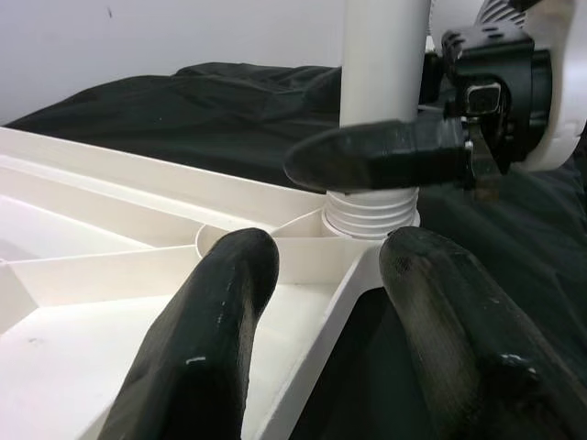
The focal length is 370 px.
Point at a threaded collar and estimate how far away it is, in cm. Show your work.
Pixel: (372, 210)
Endpoints: (322, 217), (417, 213)
Size in pixels = √((417 - 322)² + (217 - 213)²) = 95 px
Physical size ≈ 5.2 cm
Distance from the camera = focal length · physical size / size in pixels = 370 · 5.2 / 95 = 20.3 cm
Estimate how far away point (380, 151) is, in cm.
13.9
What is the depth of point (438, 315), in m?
0.07
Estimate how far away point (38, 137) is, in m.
0.34
